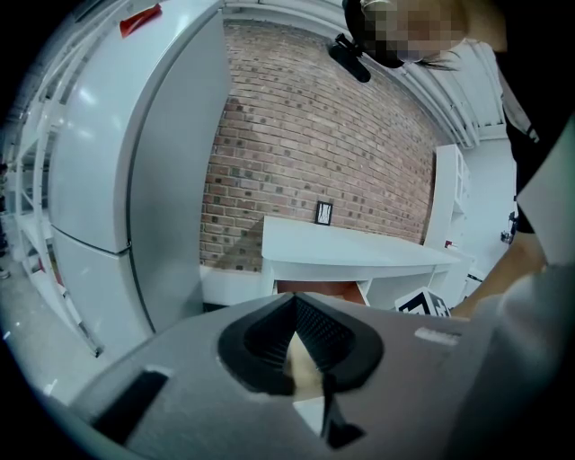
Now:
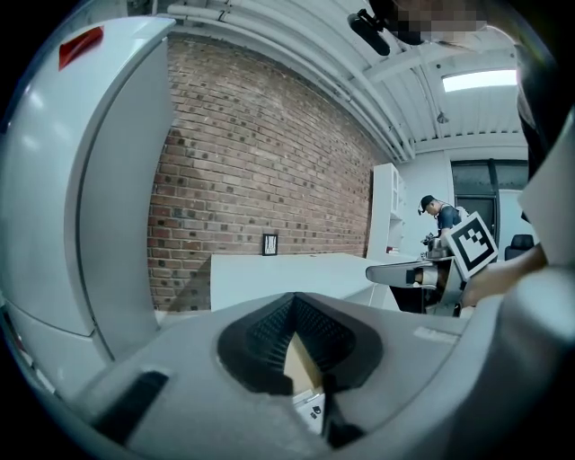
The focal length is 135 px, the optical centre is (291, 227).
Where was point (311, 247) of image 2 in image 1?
[366, 224]
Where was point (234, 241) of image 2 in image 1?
[288, 205]
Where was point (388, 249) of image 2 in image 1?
[447, 243]
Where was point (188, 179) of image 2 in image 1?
[246, 141]
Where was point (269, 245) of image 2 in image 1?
[322, 214]
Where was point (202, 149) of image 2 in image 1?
[260, 114]
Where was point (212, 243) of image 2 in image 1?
[266, 204]
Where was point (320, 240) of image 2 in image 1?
[376, 218]
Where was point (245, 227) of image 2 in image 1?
[300, 192]
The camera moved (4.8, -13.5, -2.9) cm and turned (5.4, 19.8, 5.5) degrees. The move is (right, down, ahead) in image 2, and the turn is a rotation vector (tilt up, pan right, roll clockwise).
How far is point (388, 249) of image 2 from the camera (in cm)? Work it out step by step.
In image 1: (447, 243)
Lens distortion: too large to triangulate
Depth by eye: about 150.9 cm
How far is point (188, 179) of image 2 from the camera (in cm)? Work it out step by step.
In image 1: (246, 141)
Lens distortion: too large to triangulate
Depth by eye: about 63.8 cm
